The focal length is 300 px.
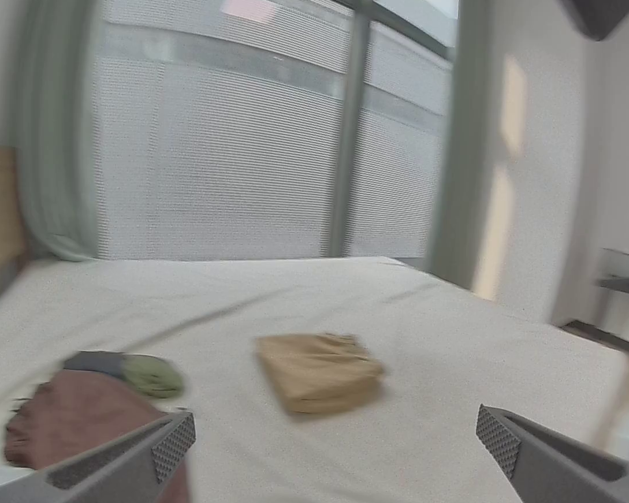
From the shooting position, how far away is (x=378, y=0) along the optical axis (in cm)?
164.3

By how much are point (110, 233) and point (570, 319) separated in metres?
3.15

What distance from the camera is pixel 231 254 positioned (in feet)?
5.20

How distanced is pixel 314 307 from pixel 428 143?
1610mm

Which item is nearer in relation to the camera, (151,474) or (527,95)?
(151,474)

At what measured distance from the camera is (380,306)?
1.07 m

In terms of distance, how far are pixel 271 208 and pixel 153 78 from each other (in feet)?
2.93

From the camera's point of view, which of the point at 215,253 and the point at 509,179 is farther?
the point at 509,179

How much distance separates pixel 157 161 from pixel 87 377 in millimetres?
1153

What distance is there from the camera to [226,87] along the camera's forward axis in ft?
4.51

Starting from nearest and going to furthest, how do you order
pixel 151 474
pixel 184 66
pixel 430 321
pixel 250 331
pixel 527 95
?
pixel 151 474 < pixel 250 331 < pixel 430 321 < pixel 184 66 < pixel 527 95

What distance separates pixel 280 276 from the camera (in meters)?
1.30

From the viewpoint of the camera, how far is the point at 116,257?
4.261 feet

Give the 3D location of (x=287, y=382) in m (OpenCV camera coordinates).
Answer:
(-0.053, 0.249, 0.539)

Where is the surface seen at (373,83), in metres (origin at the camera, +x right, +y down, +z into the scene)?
(0.360, -1.062, 1.725)

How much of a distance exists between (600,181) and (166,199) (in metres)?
2.99

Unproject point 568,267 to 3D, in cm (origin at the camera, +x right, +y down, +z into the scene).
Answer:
(176.4, 9.5, 166.6)

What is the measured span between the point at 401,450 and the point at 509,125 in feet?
7.77

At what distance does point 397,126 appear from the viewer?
1.85m

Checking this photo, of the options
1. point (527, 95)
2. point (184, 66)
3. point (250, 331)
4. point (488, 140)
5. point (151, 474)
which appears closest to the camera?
point (151, 474)

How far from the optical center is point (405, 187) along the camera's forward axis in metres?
1.98

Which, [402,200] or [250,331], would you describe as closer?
[250,331]

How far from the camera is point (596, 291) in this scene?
1780 millimetres
